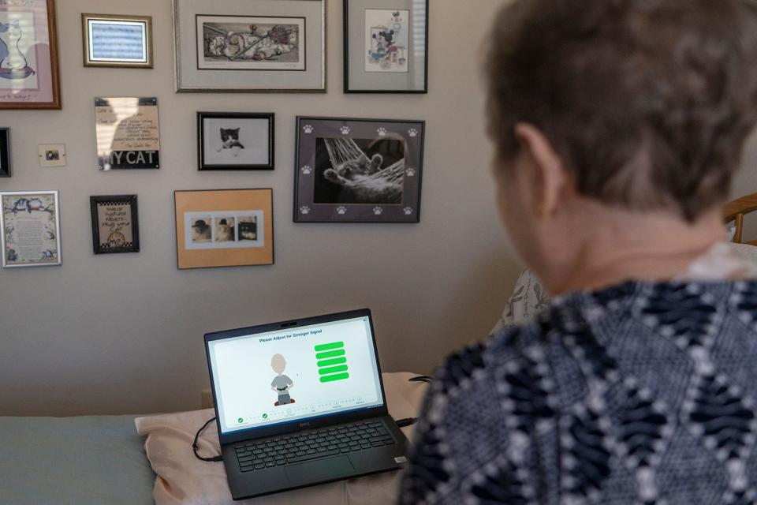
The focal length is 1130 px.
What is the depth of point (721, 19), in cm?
121.8
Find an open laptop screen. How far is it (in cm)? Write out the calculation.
Location: (294, 374)
Opposite edges: (214, 387), (374, 360)
Size in the image = sqrt((374 - 214)^2 + (387 - 360)^2) = 162 px
Actual size ≈ 30.7 cm
Depth = focal length * actual size / size in the image = 1130 * 30.7 / 162 = 214.1 cm
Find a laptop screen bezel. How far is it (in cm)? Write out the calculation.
Location: (297, 422)
Opposite edges: (214, 395), (379, 365)
Size in the image = sqrt((379 - 214)^2 + (395 - 365)^2) = 168 px
Actual size ≈ 31.5 cm
Depth = focal length * actual size / size in the image = 1130 * 31.5 / 168 = 211.9 cm
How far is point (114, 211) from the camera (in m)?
2.621
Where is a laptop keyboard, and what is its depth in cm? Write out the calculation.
Location: (311, 445)
Opposite edges: (237, 458), (387, 432)
Size in the image = sqrt((387 - 237)^2 + (458 - 432)^2) = 152 px
Actual size ≈ 27.3 cm
Depth = focal length * actual size / size in the image = 1130 * 27.3 / 152 = 203.0 cm
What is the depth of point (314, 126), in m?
2.693
